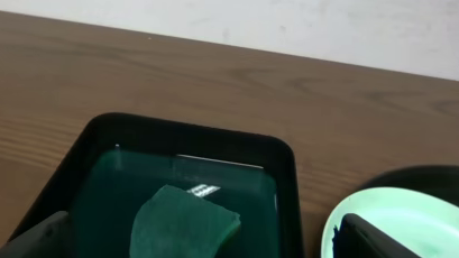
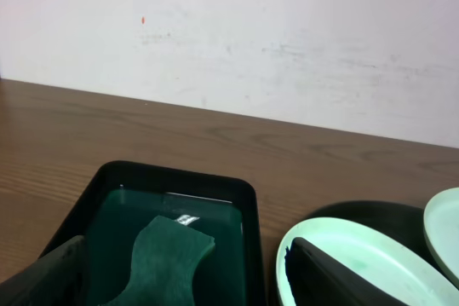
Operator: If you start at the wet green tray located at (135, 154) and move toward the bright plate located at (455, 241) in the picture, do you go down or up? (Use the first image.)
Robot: down
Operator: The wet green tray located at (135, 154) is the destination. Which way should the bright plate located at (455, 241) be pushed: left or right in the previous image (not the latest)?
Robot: left
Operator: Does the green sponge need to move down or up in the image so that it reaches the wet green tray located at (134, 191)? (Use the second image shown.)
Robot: up
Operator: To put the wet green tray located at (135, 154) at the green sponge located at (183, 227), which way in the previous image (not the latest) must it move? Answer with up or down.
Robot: down
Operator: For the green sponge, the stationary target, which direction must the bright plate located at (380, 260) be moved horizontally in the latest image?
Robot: left
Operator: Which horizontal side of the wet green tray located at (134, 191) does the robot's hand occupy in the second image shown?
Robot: right
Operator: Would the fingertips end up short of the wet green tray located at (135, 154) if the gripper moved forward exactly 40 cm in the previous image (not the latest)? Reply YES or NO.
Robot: NO
